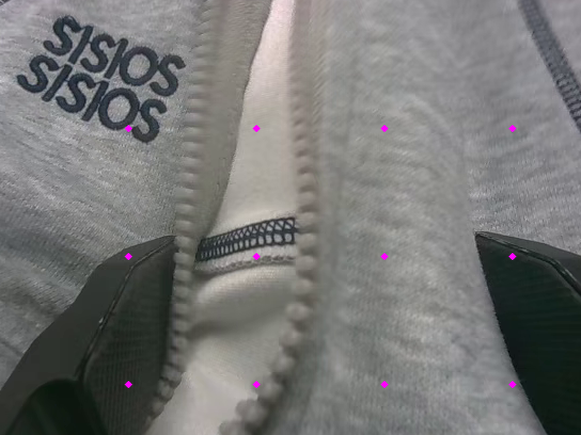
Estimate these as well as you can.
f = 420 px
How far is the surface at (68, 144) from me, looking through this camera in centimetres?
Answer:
roughly 10.5cm
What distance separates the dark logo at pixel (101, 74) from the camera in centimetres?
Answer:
roughly 11.2cm
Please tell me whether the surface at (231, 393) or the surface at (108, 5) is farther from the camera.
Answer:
the surface at (108, 5)
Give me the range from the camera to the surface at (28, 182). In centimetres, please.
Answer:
roughly 9.7cm
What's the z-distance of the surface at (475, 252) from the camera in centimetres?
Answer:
roughly 8.7cm
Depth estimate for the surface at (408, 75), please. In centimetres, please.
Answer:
roughly 9.3cm
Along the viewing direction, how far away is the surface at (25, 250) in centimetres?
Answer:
roughly 9.0cm
